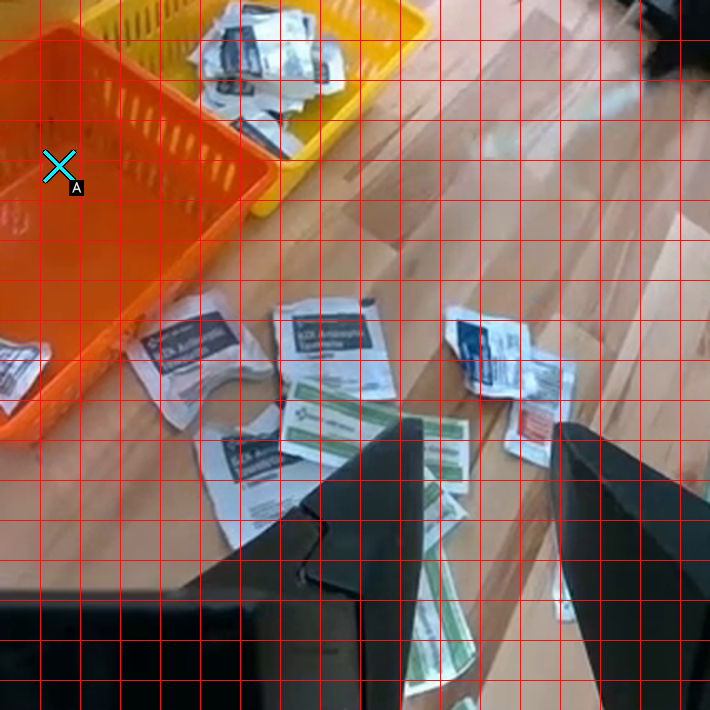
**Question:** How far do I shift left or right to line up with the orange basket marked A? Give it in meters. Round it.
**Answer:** left: 0.18 meters

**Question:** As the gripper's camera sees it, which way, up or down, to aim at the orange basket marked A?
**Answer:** up

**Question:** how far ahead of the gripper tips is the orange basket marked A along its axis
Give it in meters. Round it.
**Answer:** 0.23 meters

